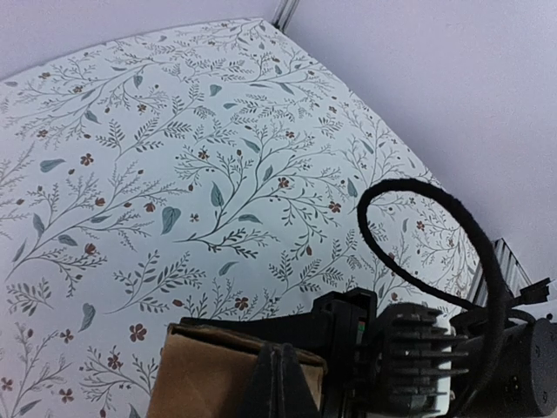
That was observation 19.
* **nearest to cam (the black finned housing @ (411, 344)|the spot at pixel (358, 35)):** The black finned housing @ (411, 344)
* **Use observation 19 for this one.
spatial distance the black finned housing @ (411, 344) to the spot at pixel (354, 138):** 0.44 metres
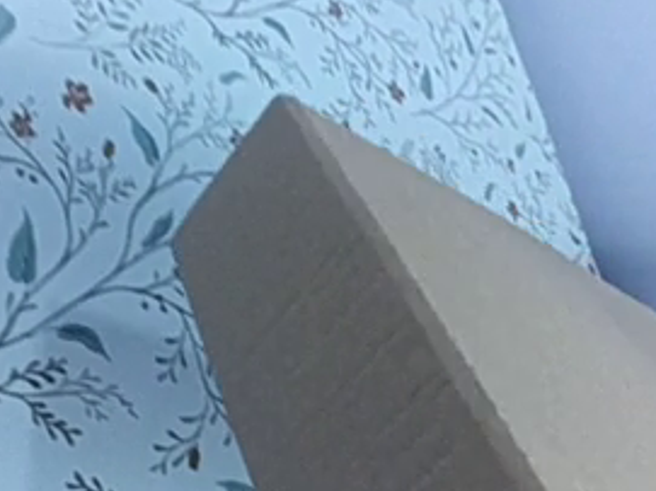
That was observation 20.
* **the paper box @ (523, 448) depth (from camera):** 0.14 metres
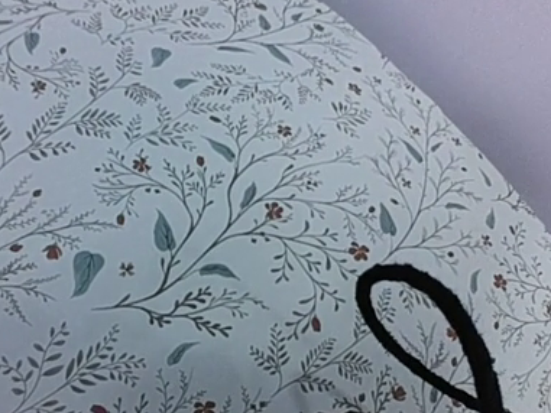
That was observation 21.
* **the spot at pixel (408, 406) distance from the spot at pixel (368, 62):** 0.39 metres
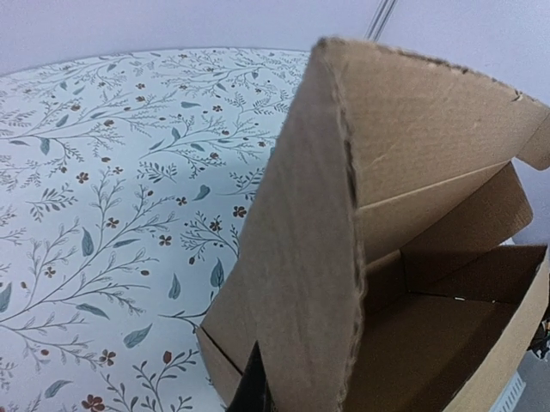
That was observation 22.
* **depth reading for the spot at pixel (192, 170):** 0.36 metres
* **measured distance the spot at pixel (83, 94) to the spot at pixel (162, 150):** 0.20 metres
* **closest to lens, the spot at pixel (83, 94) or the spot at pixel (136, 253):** The spot at pixel (136, 253)
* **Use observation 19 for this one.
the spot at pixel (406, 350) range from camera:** 0.07 metres
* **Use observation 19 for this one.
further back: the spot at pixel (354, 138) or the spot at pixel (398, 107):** The spot at pixel (398, 107)
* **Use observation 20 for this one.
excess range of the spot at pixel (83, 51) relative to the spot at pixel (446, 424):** 0.22 metres
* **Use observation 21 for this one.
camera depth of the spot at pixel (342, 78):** 0.52 metres
